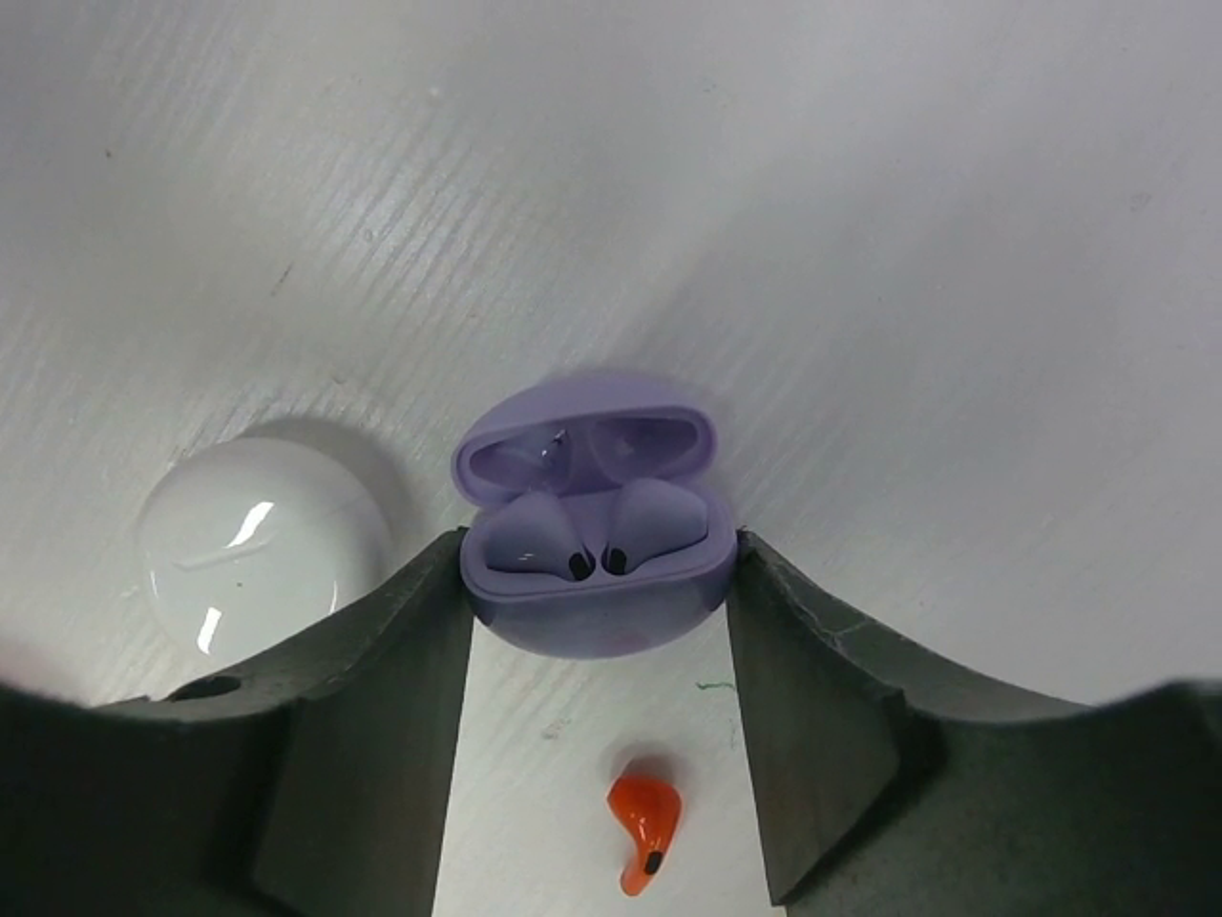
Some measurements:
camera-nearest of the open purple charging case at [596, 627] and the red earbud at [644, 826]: The open purple charging case
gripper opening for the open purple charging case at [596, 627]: 0.044 metres
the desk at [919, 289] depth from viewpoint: 0.138 metres
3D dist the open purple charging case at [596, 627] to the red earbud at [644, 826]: 0.059 metres
